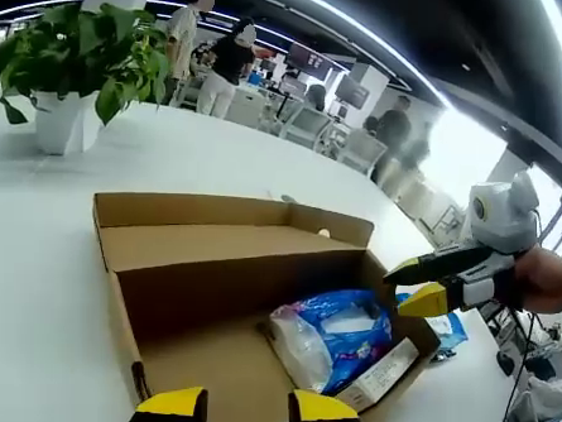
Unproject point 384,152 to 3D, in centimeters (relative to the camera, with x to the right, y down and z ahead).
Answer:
(123.0, -73.8, 296.2)

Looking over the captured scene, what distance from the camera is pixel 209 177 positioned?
505 millimetres

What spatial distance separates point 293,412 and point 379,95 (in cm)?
604.9

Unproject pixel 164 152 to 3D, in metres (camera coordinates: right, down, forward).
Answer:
(-0.241, -0.135, 0.523)

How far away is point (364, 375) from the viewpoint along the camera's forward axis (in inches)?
7.22

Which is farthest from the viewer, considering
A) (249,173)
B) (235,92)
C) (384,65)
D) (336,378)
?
(384,65)

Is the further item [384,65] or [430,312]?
[384,65]

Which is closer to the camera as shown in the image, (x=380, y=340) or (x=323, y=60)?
(x=380, y=340)

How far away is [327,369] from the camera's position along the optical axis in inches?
8.21

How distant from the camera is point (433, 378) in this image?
0.31 meters

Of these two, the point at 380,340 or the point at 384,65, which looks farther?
the point at 384,65

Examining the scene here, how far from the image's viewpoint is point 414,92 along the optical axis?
4.70m

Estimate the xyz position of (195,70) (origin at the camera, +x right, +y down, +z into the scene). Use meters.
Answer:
(-0.835, -1.550, 2.452)

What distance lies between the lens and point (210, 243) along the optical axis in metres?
0.24

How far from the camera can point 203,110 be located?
2484mm

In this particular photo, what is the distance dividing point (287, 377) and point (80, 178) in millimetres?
406

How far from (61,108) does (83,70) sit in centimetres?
8.6

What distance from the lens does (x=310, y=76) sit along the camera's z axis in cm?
302.8

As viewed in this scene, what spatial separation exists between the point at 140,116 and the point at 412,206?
4.31 m

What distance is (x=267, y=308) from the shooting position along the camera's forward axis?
0.891ft

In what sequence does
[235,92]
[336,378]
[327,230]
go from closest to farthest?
[336,378]
[327,230]
[235,92]

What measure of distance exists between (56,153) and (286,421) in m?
0.55

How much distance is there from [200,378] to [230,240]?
13.8 centimetres
